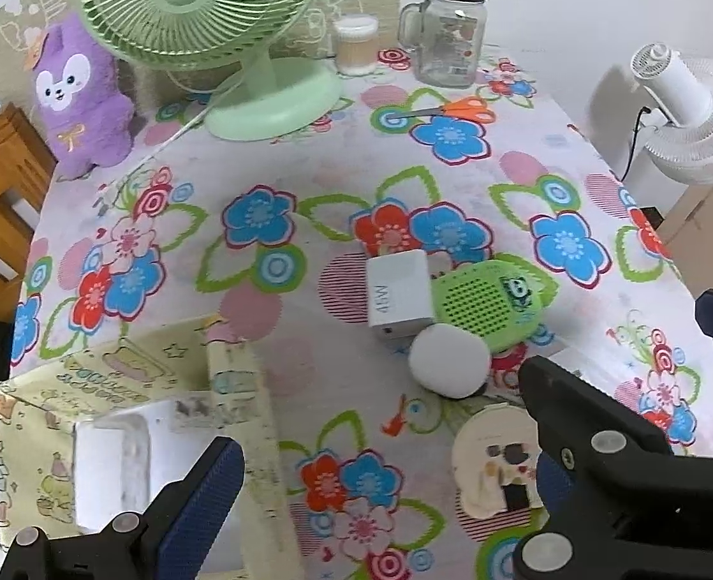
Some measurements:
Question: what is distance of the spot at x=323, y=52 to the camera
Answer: approx. 0.499 metres

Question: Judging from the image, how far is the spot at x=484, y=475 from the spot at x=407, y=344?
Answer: approx. 0.109 metres

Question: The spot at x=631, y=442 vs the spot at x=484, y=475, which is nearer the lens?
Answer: the spot at x=631, y=442

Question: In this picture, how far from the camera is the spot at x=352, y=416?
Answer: approx. 0.262 metres

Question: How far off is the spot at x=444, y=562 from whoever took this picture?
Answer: approx. 0.208 metres

